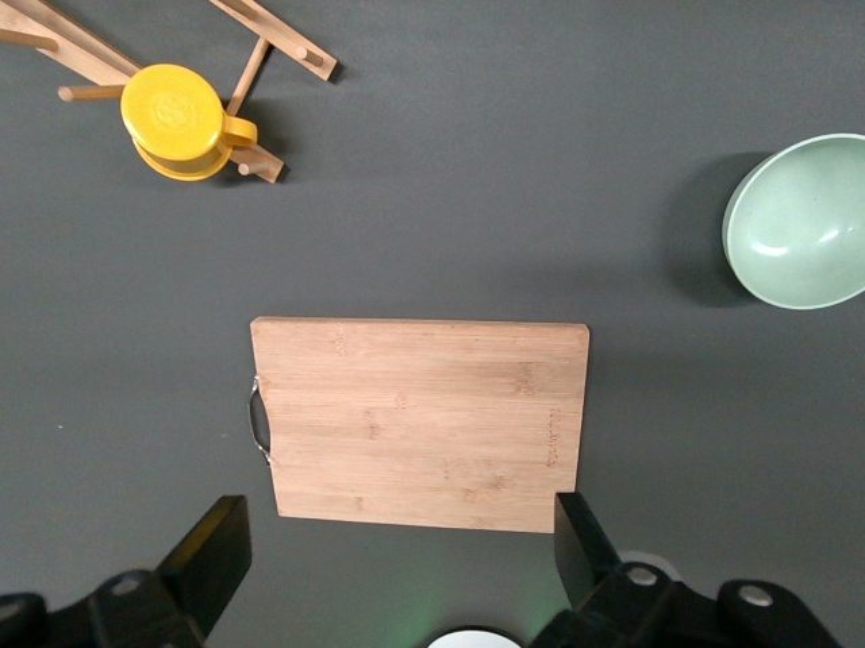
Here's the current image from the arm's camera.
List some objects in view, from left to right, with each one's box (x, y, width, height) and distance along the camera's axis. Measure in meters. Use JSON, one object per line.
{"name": "wooden mug rack", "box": [0, 0, 338, 182], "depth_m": 0.393}
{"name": "yellow mug", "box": [120, 63, 137, 118], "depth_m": 0.369}
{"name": "wooden cutting board", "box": [251, 317, 338, 215], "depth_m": 0.536}
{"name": "light green bowl", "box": [723, 134, 142, 175], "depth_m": 0.441}

